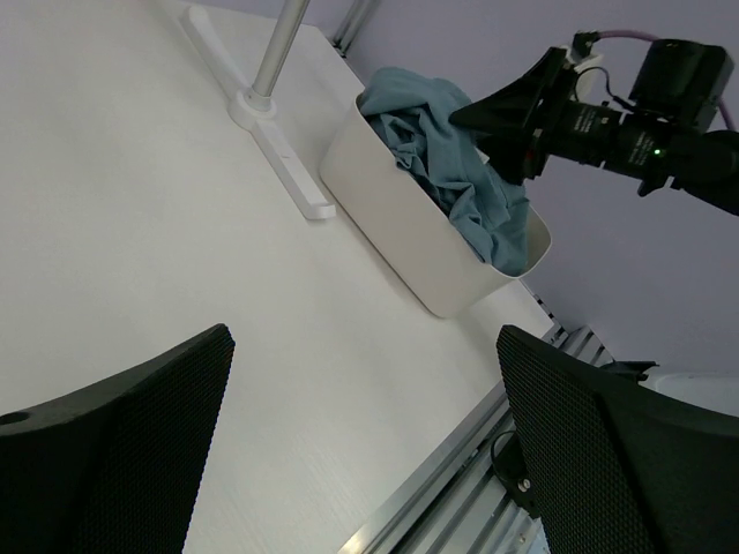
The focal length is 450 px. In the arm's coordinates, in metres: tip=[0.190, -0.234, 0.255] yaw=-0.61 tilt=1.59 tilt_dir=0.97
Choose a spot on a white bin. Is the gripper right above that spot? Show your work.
White bin: pixel (386, 202)
Spot straight below the gripper: (177, 508)
Offset right in the picture ≈ 0.127 m
Offset up in the picture ≈ 0.337 m
Picture right, in the arm's axes = (cos(yaw), sin(yaw)) = (cos(-0.61), sin(-0.61)) = (0.820, -0.573)
Picture up, in the arm's axes = (-sin(yaw), cos(yaw)) = (0.573, 0.820)
Move = offset right * picture right + offset up * picture up = 0.127 * (0.820, -0.573) + 0.337 * (0.573, 0.820) = (0.297, 0.204) m
Target = tip + move = (0.190, -0.234) + (0.297, 0.204) = (0.487, -0.030) m
Distance to move = sqrt(0.297^2 + 0.204^2) = 0.360 m
Lined up (within 0.02 m)? 0.360 >= 0.02, so no
